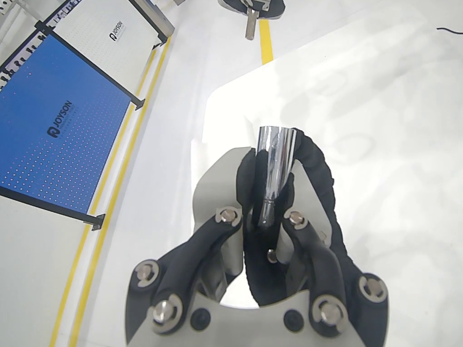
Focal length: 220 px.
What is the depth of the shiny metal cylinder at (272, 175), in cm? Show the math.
Physical span ≈ 5.0 cm
Edges: (268, 227), (277, 127)
Span in pixels = √((277 − 268)² + (227 − 127)²) = 100 px
Depth = focal length × physical span / span in pixels = 220 × 5.0 / 100 = 11.0 cm
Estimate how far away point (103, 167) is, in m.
2.124
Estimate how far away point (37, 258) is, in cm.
156.6
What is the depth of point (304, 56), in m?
0.583
